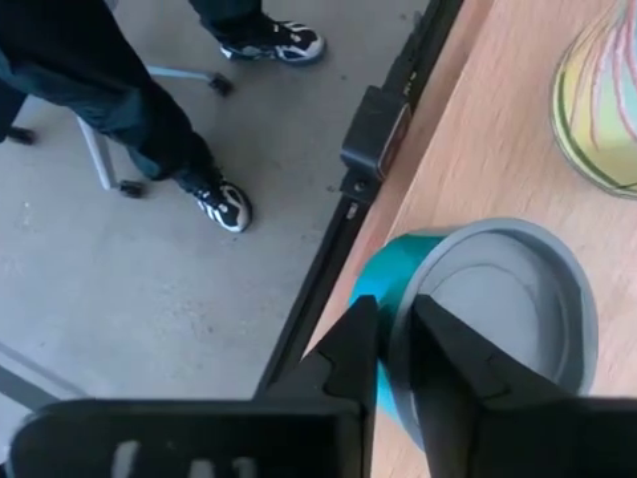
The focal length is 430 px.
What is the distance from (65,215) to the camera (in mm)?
1123

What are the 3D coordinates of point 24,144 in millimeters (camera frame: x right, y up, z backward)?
(-742, 240, -1137)

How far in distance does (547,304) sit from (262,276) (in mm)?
937

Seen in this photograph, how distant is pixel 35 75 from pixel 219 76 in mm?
550

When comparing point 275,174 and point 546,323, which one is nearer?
point 546,323

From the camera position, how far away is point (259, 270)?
1034mm

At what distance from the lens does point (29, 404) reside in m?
1.157

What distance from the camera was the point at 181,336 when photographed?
1.075m

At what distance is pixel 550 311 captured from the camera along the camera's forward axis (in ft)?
0.392

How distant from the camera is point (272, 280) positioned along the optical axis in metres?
1.029

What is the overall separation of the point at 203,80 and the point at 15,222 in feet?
2.012

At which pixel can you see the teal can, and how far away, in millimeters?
(502, 299), 117 millimeters

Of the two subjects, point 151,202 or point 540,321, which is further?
point 151,202

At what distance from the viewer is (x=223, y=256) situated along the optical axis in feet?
3.440

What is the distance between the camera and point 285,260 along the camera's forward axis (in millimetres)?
1021

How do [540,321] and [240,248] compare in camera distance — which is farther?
[240,248]

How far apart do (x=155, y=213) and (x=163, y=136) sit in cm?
35.2

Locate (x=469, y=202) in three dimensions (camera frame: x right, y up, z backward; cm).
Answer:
(5.3, 1.3, -14.8)
